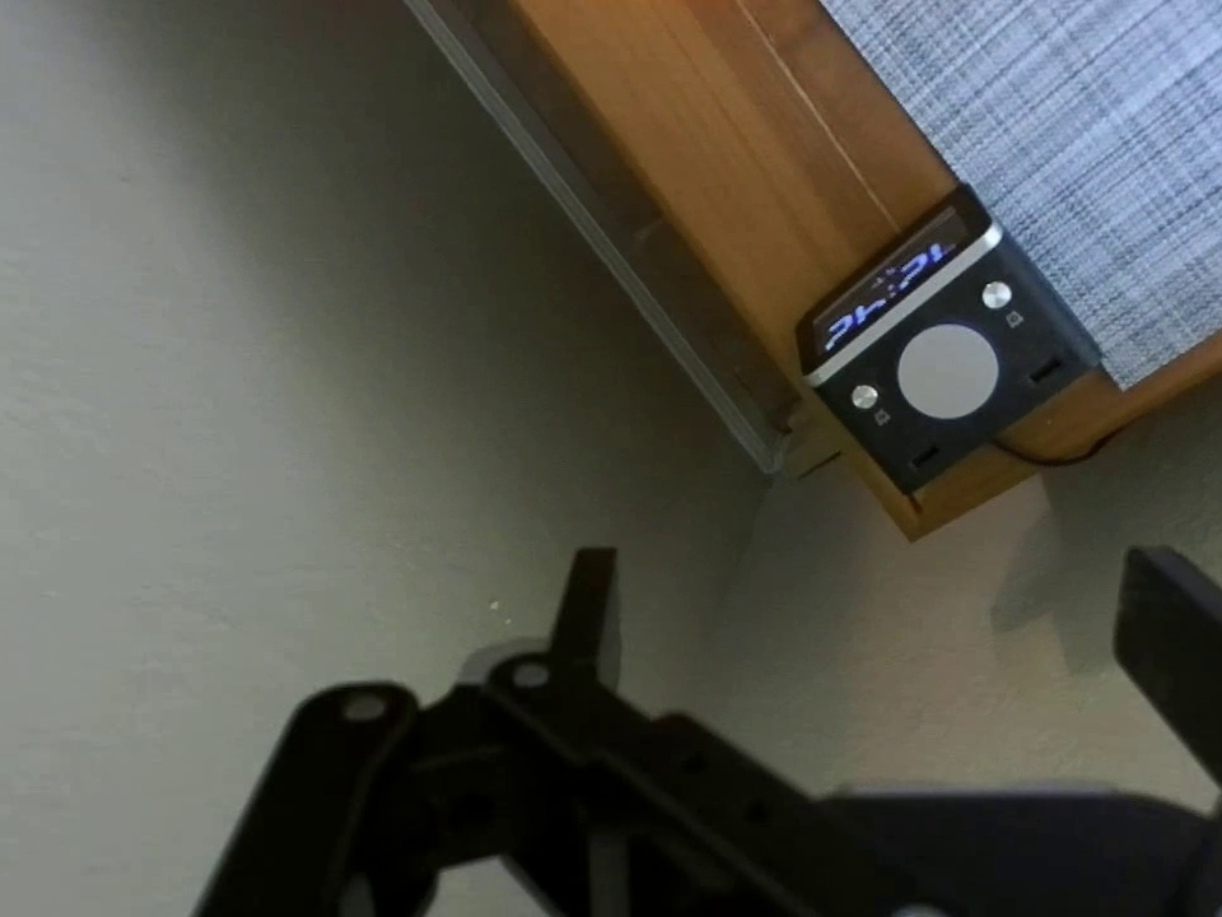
* **the disc @ (946,372) est. width (mm):** 40
* **3D distance between the clock @ (932,438) and the button @ (866,396) (mm):** 33
